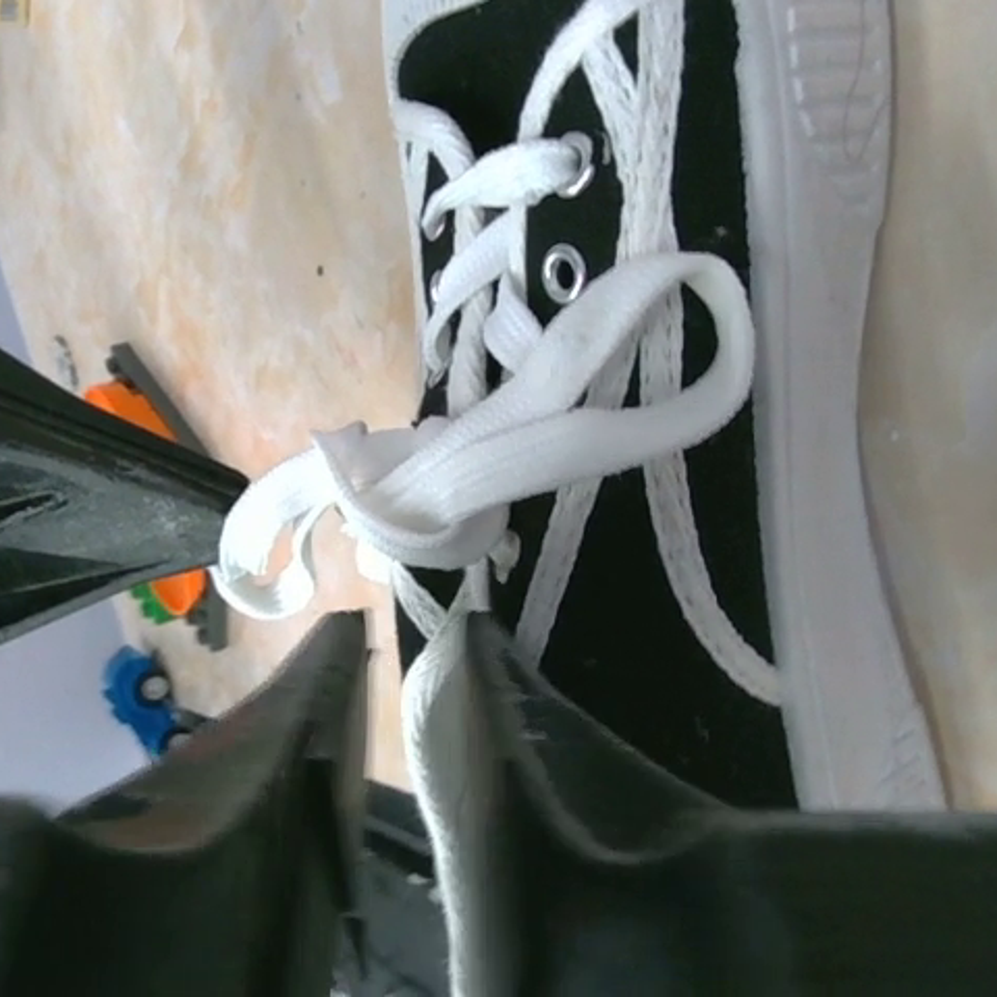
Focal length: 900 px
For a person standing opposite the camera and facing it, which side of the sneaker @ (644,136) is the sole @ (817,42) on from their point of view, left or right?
Left
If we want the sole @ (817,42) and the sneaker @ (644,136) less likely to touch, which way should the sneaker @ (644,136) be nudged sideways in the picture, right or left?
Left
